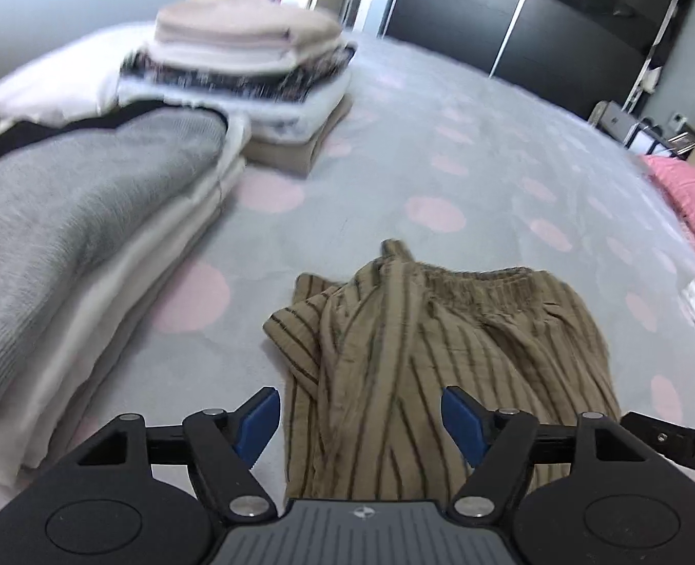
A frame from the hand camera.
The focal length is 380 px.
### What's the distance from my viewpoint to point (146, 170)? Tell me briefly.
0.199 m, roughly.

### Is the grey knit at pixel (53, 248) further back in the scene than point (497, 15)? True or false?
False

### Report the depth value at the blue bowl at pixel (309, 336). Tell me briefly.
I can't tell, because I don't see any blue bowl.

